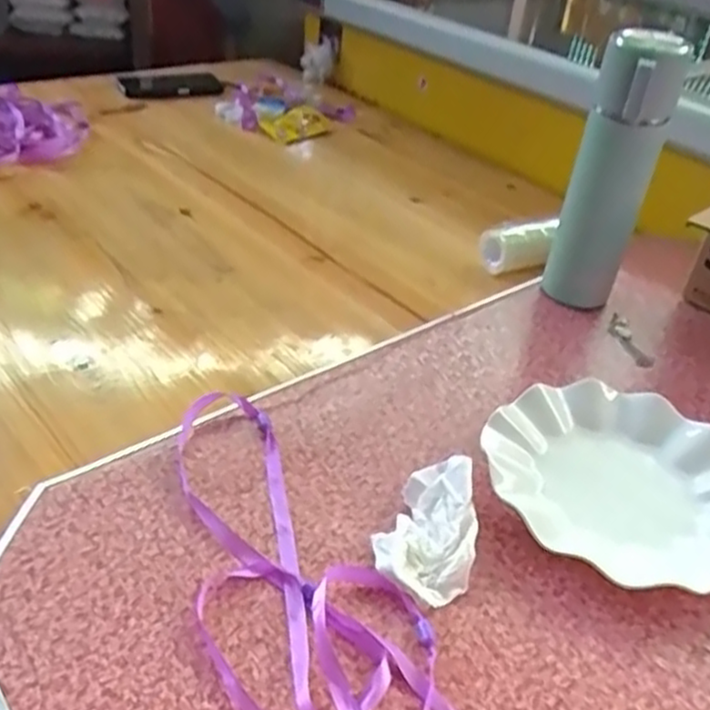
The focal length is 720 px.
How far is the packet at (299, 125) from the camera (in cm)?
102.2
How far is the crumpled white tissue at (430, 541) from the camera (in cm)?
45.4
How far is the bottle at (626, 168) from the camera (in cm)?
65.7
